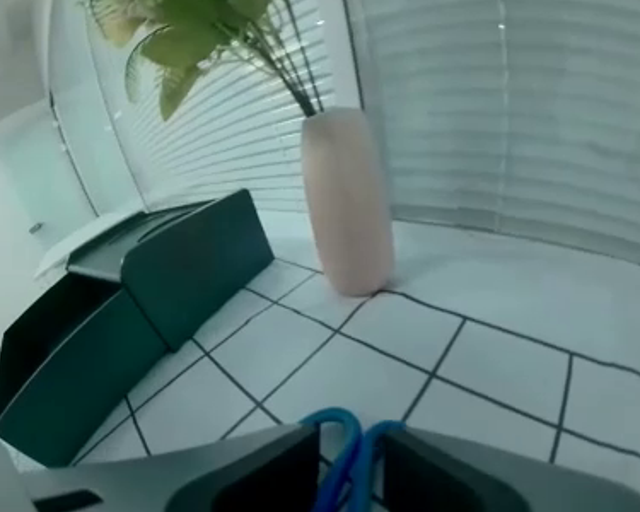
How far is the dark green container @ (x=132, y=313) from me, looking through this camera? Somewhere near 16.7 centimeters.
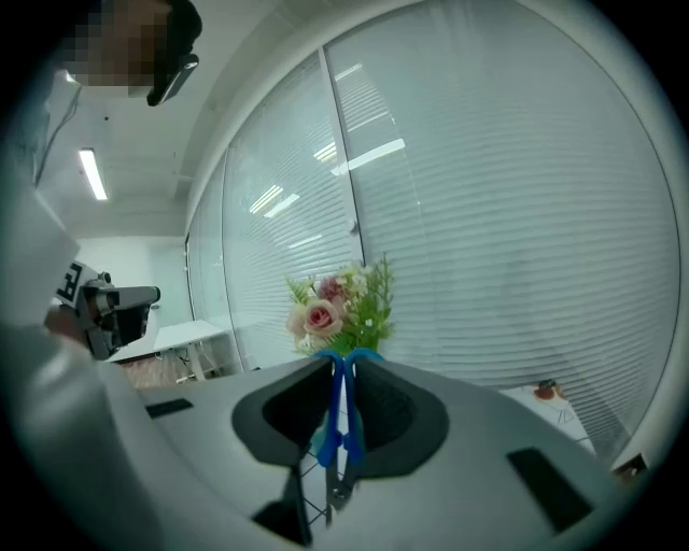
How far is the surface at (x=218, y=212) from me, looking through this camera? Somewhere near 112.9 centimeters.
